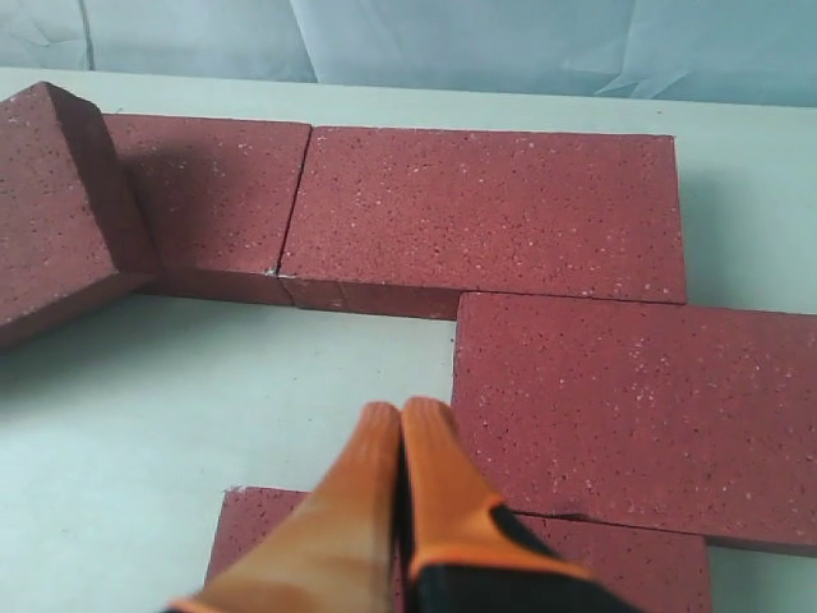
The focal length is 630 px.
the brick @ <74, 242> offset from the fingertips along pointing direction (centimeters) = 23.2
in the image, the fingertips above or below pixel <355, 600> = above
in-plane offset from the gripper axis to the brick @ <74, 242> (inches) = 7.0 to the left, then 1.1 down
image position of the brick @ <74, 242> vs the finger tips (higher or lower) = higher
